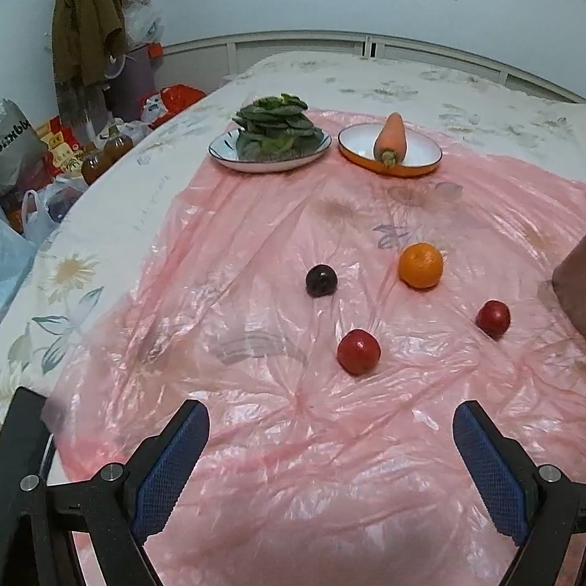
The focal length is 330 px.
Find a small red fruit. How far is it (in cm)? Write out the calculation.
Pixel: (359, 352)
Endpoints: (341, 339), (375, 366)
Span in pixels = √((375 − 341)² + (366 − 339)²) = 43 px
True span ≈ 3.3 cm
Depth = focal length × true span / span in pixels = 330 × 3.3 / 43 = 25.3 cm
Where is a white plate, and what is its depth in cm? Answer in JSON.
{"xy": [218, 150], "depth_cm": 45.0}
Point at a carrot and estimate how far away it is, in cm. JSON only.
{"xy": [389, 148], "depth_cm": 41.4}
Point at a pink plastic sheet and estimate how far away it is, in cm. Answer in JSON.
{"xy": [330, 515], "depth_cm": 18.0}
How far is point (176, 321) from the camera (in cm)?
26.0
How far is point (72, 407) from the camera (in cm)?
18.7
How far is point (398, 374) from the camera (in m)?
0.252
